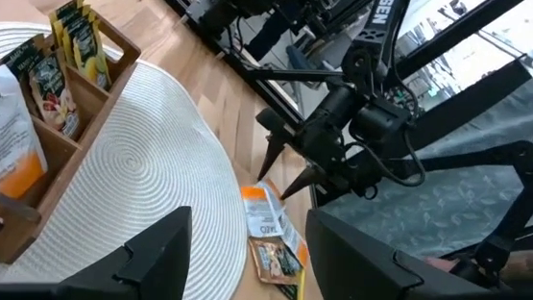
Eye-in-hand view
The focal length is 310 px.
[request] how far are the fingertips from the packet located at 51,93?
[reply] 8.6 in
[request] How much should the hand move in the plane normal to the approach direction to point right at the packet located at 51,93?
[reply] left 6.0 in / up 1.1 in
